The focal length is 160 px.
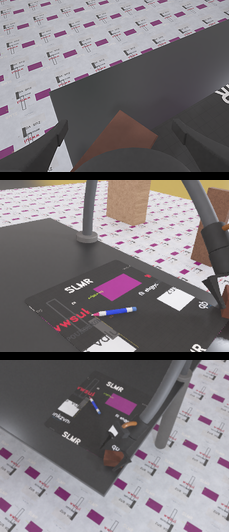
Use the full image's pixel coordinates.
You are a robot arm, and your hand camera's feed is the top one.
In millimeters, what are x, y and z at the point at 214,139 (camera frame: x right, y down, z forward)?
(124, 66, 193)

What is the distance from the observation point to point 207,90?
0.770 feet

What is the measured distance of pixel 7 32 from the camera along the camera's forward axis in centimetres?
142.1

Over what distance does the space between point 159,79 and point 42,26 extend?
1.532m

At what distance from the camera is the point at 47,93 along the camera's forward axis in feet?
3.454

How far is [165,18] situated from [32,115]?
1.403 meters

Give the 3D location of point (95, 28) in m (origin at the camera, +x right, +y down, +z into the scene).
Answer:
(-0.176, -0.527, 1.428)

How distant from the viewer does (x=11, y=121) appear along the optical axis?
95.0 centimetres

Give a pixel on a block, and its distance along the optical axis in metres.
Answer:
(119, 137), 0.141 metres

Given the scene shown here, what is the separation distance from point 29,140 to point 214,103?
0.955 meters

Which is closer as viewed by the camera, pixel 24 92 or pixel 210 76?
pixel 210 76

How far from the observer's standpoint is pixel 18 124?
3.079 feet

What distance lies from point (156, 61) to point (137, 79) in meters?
0.051

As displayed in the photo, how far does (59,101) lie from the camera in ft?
0.754

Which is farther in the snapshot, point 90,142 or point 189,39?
point 189,39

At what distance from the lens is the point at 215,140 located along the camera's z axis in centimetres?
19.2

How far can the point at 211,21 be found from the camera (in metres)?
1.443

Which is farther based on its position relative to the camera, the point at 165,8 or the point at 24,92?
the point at 165,8
